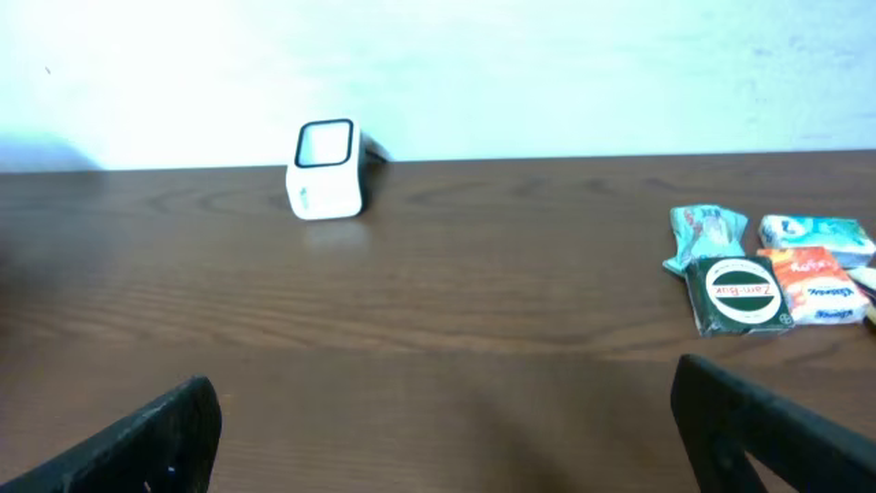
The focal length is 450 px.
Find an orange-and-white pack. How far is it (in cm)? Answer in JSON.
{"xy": [826, 300], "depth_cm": 35.1}
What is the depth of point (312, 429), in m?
0.338
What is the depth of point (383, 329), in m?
0.410
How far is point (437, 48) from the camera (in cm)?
55.7
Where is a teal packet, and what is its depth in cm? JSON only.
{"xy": [706, 225], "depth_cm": 43.1}
